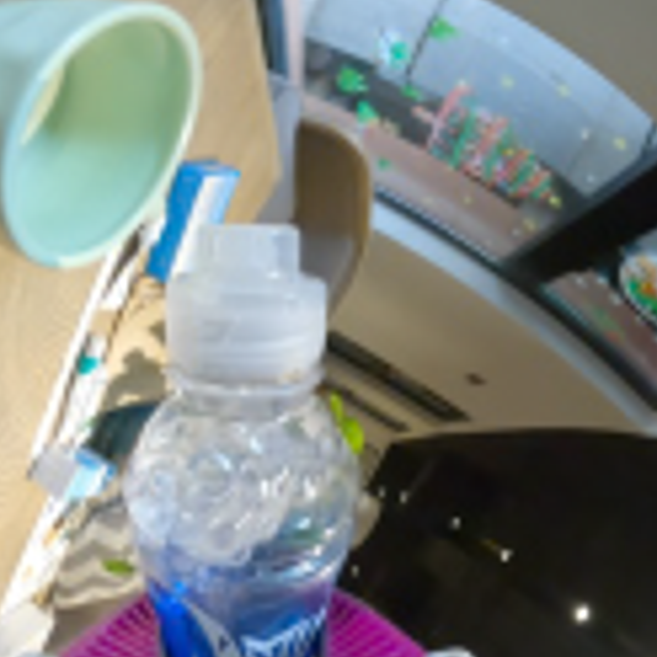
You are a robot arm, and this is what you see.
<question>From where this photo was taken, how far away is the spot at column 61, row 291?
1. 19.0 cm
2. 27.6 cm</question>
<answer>2</answer>
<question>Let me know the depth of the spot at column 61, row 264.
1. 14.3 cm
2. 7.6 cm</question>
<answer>1</answer>
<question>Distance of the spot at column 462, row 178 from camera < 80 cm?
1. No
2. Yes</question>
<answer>1</answer>
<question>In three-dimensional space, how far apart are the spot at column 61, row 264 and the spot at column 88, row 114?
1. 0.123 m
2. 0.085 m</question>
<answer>2</answer>
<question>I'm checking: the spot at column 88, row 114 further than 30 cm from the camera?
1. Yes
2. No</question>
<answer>2</answer>
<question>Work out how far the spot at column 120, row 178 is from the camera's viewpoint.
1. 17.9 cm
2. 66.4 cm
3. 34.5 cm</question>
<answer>1</answer>
